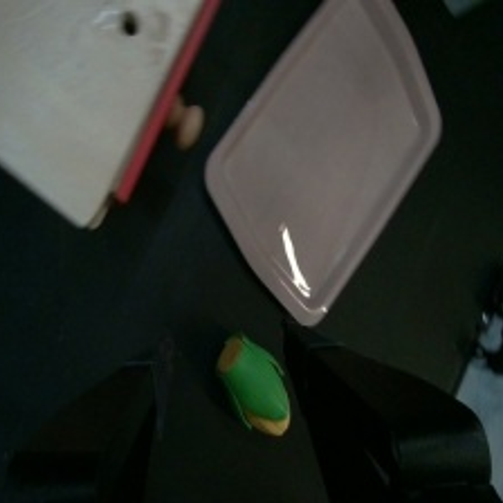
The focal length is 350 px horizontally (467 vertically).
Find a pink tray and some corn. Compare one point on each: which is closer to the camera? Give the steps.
Pink tray: pixel (340, 158), depth ≈ 30.5 cm
Corn: pixel (252, 387), depth ≈ 27.1 cm
Comparison: 27.1 < 30.5
Answer: corn
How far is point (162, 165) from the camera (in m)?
0.267
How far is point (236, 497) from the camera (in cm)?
31.0
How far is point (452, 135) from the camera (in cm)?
34.4
